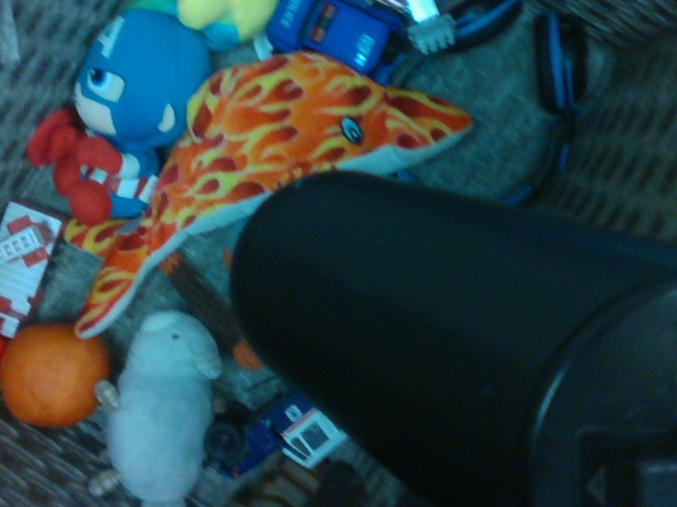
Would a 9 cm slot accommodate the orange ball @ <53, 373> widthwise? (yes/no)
Yes
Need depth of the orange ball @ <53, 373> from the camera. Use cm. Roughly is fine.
64
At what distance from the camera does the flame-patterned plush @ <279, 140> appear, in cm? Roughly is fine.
60
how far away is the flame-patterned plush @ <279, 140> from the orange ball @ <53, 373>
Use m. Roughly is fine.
0.23
